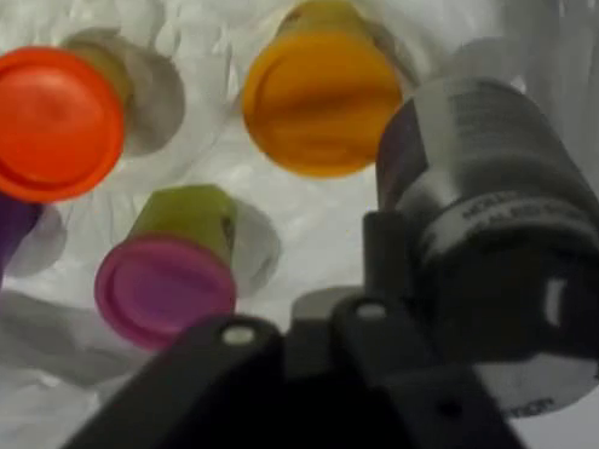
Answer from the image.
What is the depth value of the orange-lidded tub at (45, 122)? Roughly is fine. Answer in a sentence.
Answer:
The z-distance from the camera to the orange-lidded tub at (45, 122) is 0.29m.
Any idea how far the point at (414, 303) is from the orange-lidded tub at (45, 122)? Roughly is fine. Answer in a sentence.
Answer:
Measured in 3D, the distance from the point at (414, 303) to the orange-lidded tub at (45, 122) is 0.19m.
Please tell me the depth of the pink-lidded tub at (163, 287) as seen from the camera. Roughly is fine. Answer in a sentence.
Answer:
In camera coordinates, the pink-lidded tub at (163, 287) has a depth of 0.33m.
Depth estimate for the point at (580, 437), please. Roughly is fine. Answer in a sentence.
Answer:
The distance from the camera to the point at (580, 437) is 0.43m.
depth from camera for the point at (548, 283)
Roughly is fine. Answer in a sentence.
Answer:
The point at (548, 283) sits 0.15m from the camera.
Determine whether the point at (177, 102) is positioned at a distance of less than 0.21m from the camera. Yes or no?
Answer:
no
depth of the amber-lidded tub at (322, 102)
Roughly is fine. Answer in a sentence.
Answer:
The amber-lidded tub at (322, 102) is at a depth of 0.28m.
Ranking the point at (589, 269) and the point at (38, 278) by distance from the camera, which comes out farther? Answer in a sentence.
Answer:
Given the point at (589, 269) and the point at (38, 278), the farther one from the lens is the point at (38, 278).
